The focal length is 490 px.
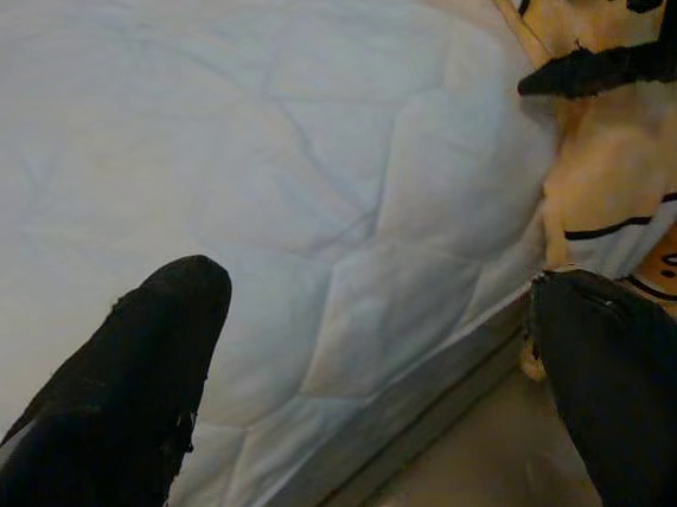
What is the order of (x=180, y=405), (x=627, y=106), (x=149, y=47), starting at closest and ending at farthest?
(x=180, y=405)
(x=627, y=106)
(x=149, y=47)

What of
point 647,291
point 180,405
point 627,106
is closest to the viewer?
point 180,405

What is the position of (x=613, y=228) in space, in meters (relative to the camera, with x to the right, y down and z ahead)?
(0.170, -0.016, 0.298)

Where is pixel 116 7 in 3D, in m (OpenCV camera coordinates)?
(-0.192, -0.213, 0.411)

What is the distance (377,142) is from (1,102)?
307 millimetres

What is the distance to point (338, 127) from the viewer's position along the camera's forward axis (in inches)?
12.44

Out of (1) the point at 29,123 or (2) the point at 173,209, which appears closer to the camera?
(2) the point at 173,209

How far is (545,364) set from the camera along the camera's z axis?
0.092 metres

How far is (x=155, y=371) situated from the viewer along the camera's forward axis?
68 millimetres

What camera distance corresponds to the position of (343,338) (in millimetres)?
297

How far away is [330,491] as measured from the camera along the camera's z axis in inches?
18.24

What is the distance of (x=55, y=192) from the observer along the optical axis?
0.329 metres

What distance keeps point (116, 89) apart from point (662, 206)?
0.391 meters

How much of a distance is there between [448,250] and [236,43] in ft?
0.729

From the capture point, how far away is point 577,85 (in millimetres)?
269

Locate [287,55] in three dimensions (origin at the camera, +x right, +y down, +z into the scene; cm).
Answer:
(-3.7, -14.5, 34.8)

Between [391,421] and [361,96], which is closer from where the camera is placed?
[361,96]

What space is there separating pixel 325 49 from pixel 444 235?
15.9cm

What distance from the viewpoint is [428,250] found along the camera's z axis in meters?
0.309

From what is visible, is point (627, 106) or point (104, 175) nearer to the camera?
point (627, 106)

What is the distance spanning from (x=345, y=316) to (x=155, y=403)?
9.05 inches

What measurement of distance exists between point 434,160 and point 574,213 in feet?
0.304

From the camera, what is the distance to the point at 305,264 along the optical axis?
0.292 m
